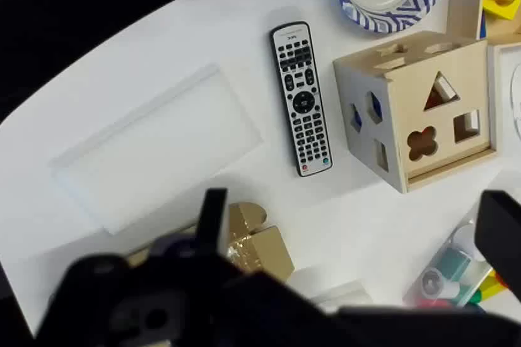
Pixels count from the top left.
Would rotating the camera to the right push the patterned paper plate at (382, 19) further from the centre of view? Answer: no
If I flick the patterned paper plate at (382, 19) sideways toward whichever left-or-right border of the image is farthest, does it go right or left? Answer: left
